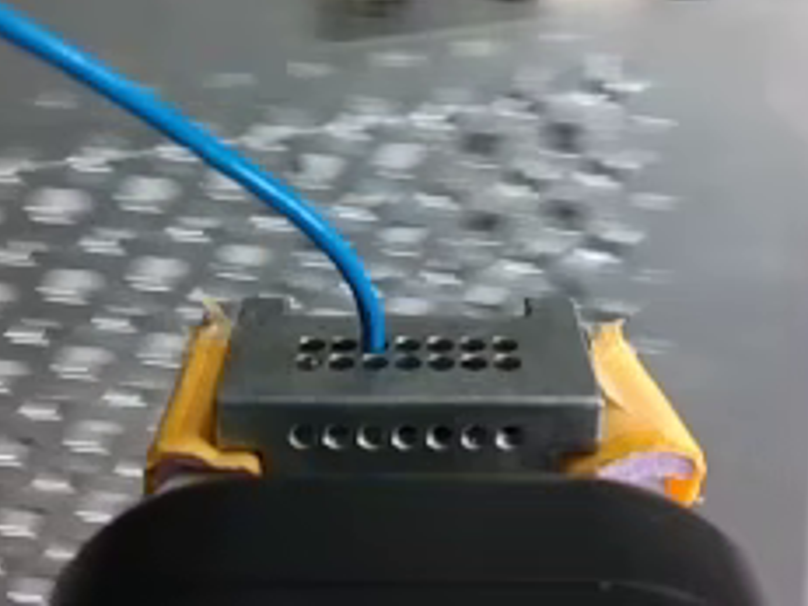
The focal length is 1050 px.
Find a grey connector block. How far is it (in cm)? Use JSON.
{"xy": [473, 401], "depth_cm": 10.9}
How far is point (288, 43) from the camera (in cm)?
24.3
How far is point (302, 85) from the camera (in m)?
0.246
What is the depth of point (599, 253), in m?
0.268
